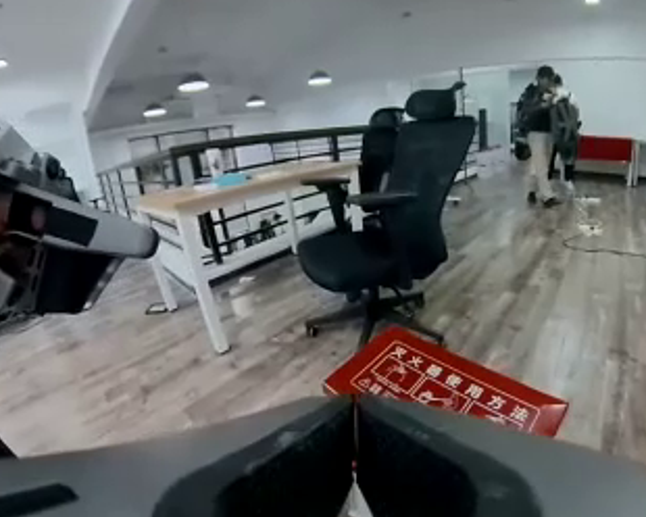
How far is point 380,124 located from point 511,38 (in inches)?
196.35

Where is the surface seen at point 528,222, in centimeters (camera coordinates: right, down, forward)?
(198.1, -34.2, 266.4)

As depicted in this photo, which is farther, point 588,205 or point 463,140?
point 588,205

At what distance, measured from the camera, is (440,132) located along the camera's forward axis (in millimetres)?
1208

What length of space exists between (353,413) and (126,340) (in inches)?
80.08

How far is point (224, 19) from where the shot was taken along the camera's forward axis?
4198 millimetres

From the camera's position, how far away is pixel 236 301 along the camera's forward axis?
6.629 ft

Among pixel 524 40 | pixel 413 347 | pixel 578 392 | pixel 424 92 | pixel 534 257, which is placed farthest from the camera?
pixel 524 40

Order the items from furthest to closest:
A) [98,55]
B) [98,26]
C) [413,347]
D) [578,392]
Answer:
[98,55] → [98,26] → [578,392] → [413,347]

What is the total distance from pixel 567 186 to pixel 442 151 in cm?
401.0

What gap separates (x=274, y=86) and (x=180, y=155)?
497.0 centimetres

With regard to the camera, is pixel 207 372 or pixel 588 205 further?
pixel 588 205

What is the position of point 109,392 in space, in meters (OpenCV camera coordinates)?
(-1.010, 0.631, 1.303)

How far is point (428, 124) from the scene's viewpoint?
1292mm

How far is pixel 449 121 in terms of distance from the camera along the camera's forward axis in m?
1.171

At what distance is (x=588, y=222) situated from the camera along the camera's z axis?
2430 millimetres

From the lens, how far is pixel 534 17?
3948mm

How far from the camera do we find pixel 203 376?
1.379 metres

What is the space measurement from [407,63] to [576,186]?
3.660 metres

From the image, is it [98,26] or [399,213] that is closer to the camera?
[399,213]

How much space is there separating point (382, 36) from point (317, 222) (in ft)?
14.557

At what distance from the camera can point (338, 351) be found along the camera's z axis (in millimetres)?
1430

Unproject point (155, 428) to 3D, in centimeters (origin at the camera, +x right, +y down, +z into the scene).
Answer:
(-66.7, 66.5, 110.7)
